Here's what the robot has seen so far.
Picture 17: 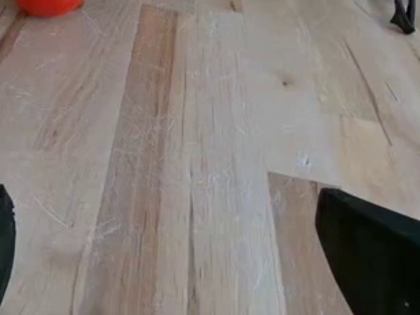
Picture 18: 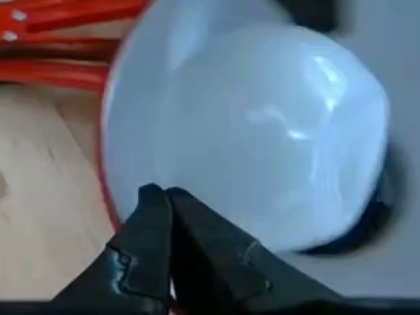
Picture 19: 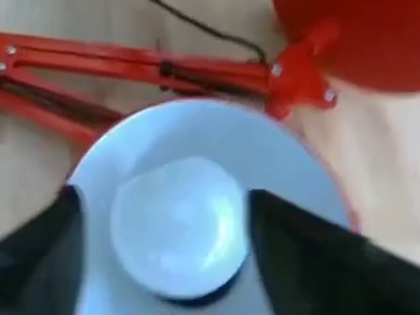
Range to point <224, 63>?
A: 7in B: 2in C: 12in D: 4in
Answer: C: 12in
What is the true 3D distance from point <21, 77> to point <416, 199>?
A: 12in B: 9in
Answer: A: 12in
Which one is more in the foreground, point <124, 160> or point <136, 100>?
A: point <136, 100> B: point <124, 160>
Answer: B: point <124, 160>
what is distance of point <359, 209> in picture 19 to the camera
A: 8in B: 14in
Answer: B: 14in
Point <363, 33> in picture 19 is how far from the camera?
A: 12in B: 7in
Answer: A: 12in
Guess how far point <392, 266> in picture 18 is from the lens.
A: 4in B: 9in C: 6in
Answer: C: 6in
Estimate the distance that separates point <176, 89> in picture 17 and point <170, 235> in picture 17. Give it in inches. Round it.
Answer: 4in.
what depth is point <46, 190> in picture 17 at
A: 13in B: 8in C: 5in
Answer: B: 8in
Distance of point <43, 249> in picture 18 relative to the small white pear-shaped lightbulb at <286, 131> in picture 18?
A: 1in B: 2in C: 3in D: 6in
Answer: D: 6in
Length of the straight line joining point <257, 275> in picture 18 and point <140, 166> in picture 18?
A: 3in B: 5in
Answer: A: 3in
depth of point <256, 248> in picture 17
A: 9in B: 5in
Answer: A: 9in
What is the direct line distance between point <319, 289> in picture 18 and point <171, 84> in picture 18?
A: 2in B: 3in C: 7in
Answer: B: 3in
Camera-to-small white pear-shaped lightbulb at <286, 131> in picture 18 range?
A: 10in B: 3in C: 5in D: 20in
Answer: C: 5in
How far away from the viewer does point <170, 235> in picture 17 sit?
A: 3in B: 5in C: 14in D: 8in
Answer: D: 8in
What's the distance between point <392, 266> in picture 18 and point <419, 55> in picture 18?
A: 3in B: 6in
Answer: A: 3in
